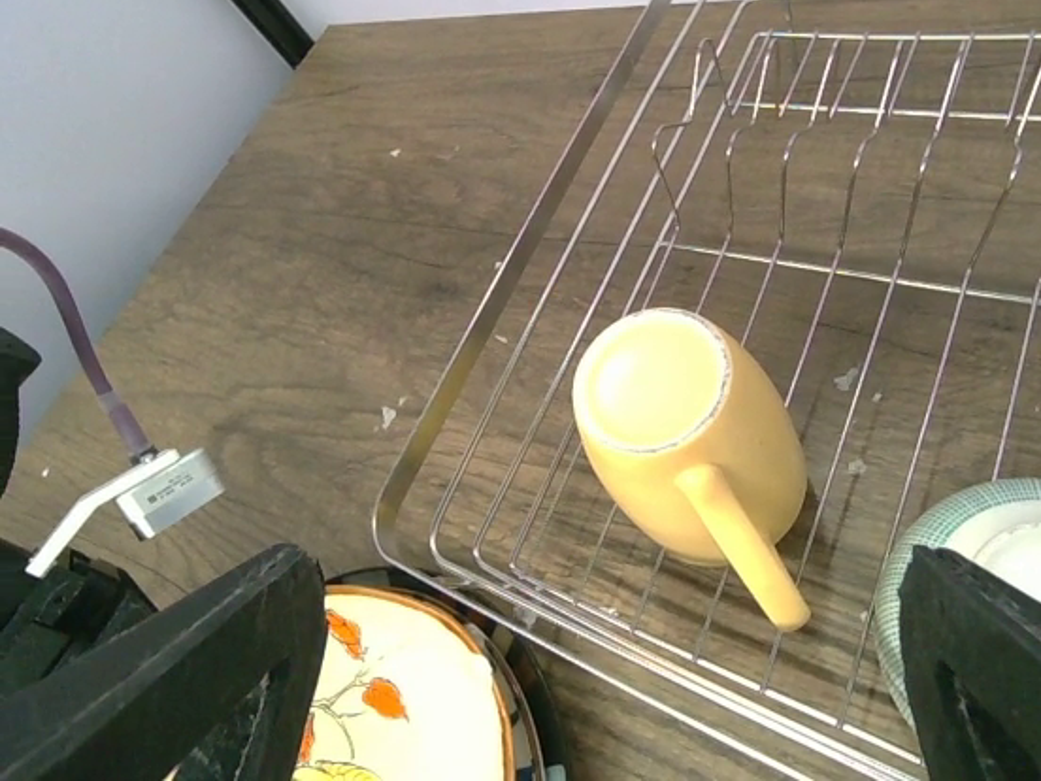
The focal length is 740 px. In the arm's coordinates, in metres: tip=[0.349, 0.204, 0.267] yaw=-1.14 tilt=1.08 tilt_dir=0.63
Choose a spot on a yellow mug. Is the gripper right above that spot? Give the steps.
Yellow mug: at (685, 423)
Where the gripper would land: (819, 741)
Offset right in the image ≈ -0.019 m
Offset up in the image ≈ 0.085 m
Image right, in the arm's axes = (cos(yaw), sin(yaw)) = (cos(-1.14), sin(-1.14)) = (0.418, -0.909)
Image up, in the arm's axes = (-sin(yaw), cos(yaw)) = (0.909, 0.418)
Move = offset right × image right + offset up × image up = -0.019 × (0.418, -0.909) + 0.085 × (0.909, 0.418) = (0.069, 0.053) m
New position = tip + move = (0.349, 0.204) + (0.069, 0.053) = (0.418, 0.257) m
Distance to move = √(0.069² + 0.053²) = 0.087 m
Lined up (within 0.02 m)? 0.087 ≥ 0.02, so no
